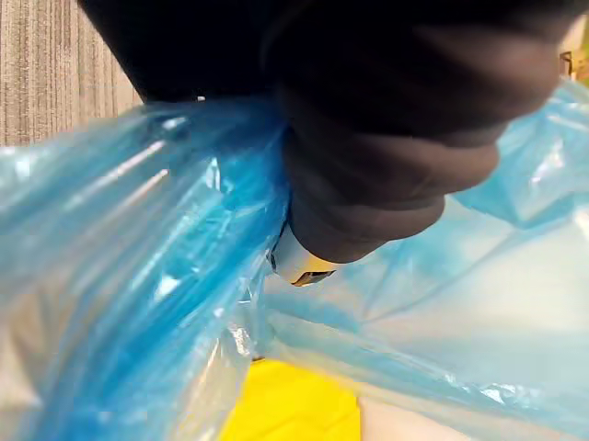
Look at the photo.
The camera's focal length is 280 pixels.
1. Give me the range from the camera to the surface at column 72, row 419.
3 inches
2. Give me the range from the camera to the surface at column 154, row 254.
4 inches
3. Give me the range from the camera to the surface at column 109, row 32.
3 inches
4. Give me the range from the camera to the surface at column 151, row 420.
3 inches
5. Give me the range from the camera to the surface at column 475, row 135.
3 inches
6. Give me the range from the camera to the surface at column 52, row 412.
3 inches
